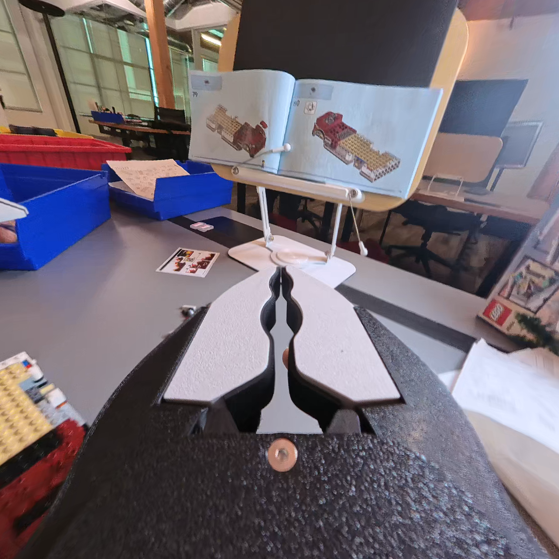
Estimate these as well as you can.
camera-to-point <554, 180> distance: 5.8 feet
front-most of point <544, 203>, point <18, 42>: Point <544, 203>
measured depth of point <23, 438>: 0.6 feet
point <435, 88> → point <519, 167> length: 8.1 feet
point <519, 167> vs point <435, 88> closest: Point <435, 88>
point <544, 203> to point <23, 438> straight line: 7.5 feet
